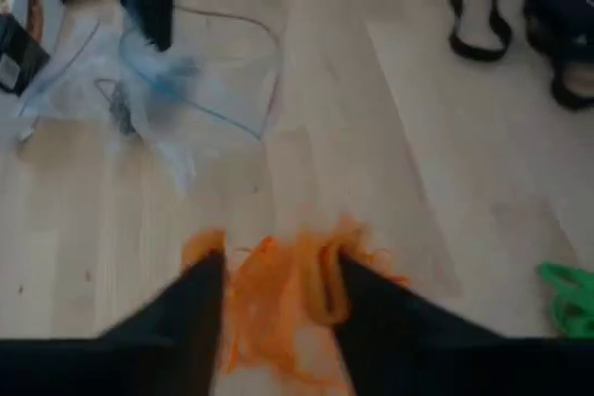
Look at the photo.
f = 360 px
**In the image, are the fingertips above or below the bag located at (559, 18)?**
below

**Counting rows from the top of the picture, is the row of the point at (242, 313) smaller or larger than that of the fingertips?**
larger

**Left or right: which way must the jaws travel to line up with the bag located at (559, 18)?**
right

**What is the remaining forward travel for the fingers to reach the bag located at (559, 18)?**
0.248m

